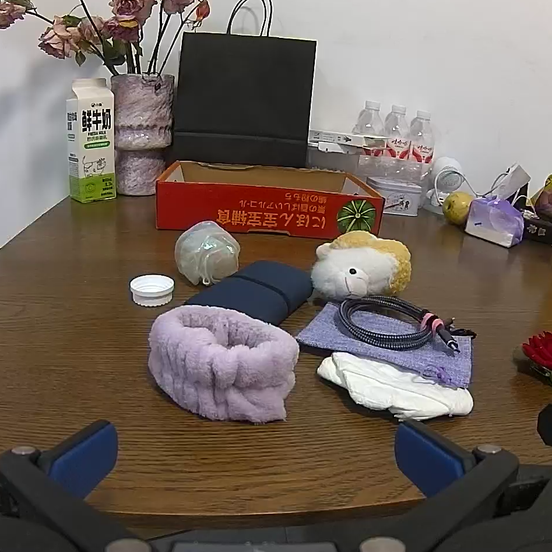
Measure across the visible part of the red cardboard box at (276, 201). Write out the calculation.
True size ≈ 32.8 cm
Edge pixels: (156, 194), (382, 208)
Apparent size = √((382 - 156)² + (208 - 194)²) = 226 px
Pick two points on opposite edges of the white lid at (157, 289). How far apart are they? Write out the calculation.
True size ≈ 3.9 cm
Edge pixels: (132, 292), (173, 288)
Apparent size = √((173 - 132)² + (292 - 288)²) = 41 px
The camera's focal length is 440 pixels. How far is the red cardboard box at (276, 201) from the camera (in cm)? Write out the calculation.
Depth = focal length · true size / apparent size = 440 · 32.8 / 226 = 63.9 cm
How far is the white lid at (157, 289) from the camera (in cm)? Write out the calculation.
Depth = focal length · true size / apparent size = 440 · 3.9 / 41 = 41.9 cm
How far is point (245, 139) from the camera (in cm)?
78.3
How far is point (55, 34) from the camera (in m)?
0.550
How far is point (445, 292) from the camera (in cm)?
49.7
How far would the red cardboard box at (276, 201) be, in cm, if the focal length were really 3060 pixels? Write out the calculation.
Depth = focal length · true size / apparent size = 3060 · 32.8 / 226 = 444.1 cm
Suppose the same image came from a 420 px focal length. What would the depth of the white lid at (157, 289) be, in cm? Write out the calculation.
Depth = focal length · true size / apparent size = 420 · 3.9 / 41 = 40.0 cm
